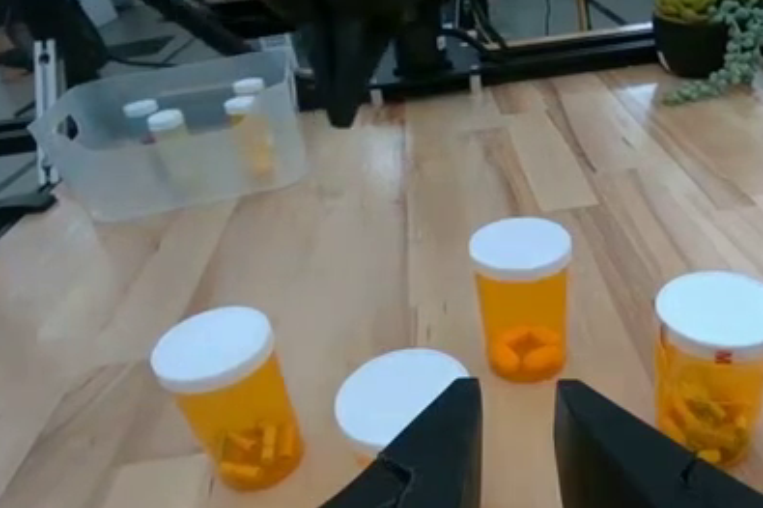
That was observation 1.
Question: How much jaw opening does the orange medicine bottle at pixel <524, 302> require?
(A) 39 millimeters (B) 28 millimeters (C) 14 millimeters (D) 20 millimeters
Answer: A

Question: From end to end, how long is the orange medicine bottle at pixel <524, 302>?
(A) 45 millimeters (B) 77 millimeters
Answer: B

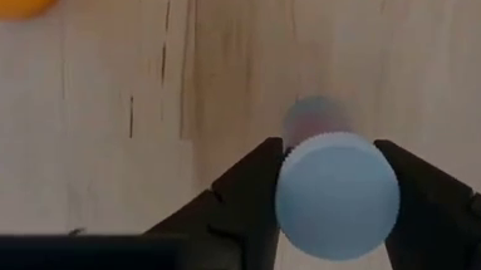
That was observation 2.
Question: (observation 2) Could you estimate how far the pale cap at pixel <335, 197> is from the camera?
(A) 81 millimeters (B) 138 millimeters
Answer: A

